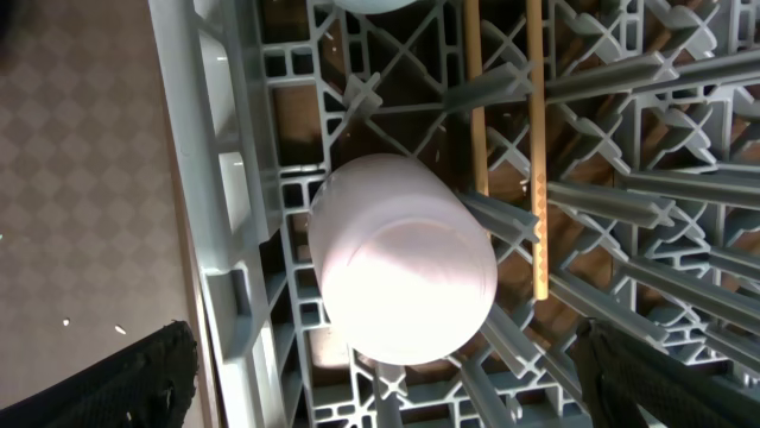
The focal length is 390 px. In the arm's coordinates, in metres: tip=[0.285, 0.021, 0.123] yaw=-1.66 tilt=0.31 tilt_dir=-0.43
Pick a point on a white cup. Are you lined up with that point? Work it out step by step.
White cup: at (401, 251)
Where the gripper would land: (367, 314)
Error right in the picture ≈ 0.010 m
Error up in the picture ≈ 0.020 m
Picture right, in the arm's axes = (cos(yaw), sin(yaw)) = (cos(-1.66), sin(-1.66)) = (-0.089, -0.996)
Picture up, in the arm's axes = (-sin(yaw), cos(yaw)) = (0.996, -0.089)
Move = error right * picture right + error up * picture up = 0.010 * (-0.089, -0.996) + 0.020 * (0.996, -0.089) = (0.019, -0.012) m
New position = tip + move = (0.285, 0.021) + (0.019, -0.012) = (0.304, 0.009) m
Distance to move = sqrt(0.019^2 + (-0.012)^2) = 0.022 m
Lined up (within 0.02 m)? 0.022 >= 0.02, so no
